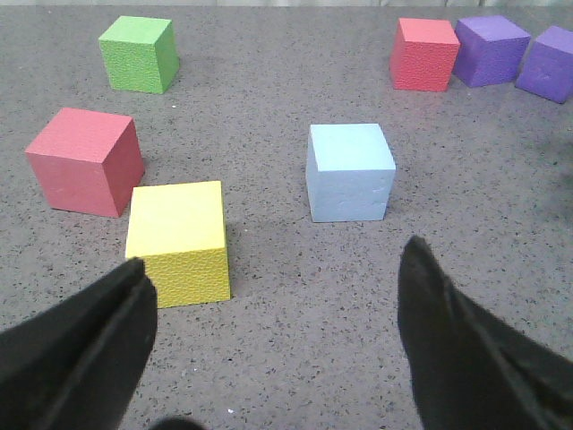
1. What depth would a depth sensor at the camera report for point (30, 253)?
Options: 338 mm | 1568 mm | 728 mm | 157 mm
338 mm
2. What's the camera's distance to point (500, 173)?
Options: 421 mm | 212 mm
421 mm
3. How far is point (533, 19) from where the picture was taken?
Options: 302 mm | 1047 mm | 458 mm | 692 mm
692 mm
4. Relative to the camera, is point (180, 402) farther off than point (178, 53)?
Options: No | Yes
No
